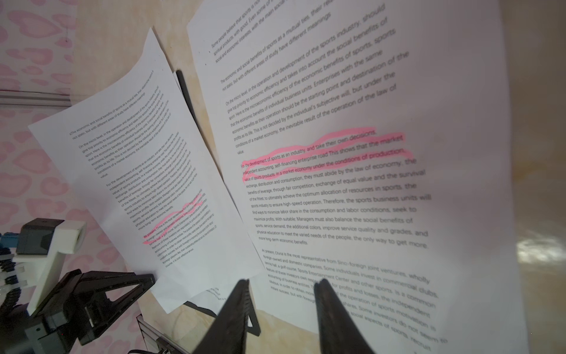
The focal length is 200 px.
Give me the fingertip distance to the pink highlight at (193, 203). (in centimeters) 19.9 centimeters from the fingertips.
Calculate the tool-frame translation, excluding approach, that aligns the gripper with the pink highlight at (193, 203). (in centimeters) The gripper should go 11.1 centimeters to the left and 5.7 centimeters down.
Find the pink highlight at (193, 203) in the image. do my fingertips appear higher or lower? The fingertips are lower in the image.
